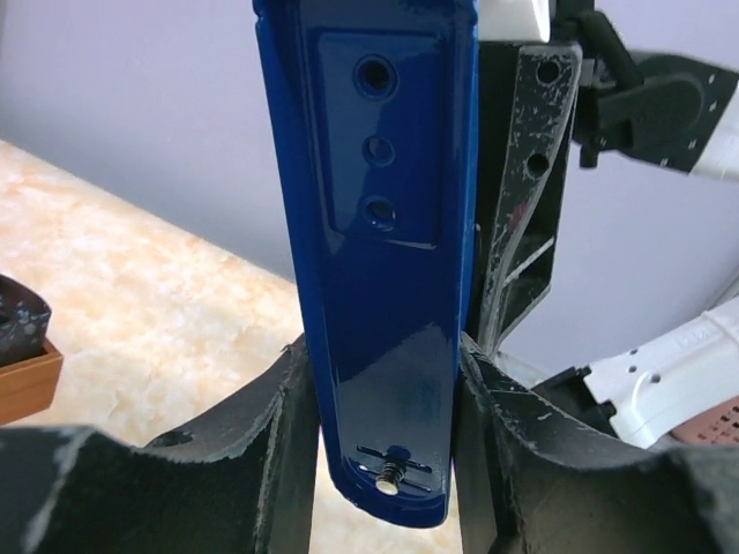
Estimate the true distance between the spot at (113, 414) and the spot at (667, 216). That's roughly 0.662 metres.
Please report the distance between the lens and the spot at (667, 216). Its depth is about 0.636 metres.
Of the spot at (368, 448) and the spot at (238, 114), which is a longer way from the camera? It would be the spot at (238, 114).
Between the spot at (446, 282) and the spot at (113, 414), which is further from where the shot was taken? The spot at (113, 414), I'd say.
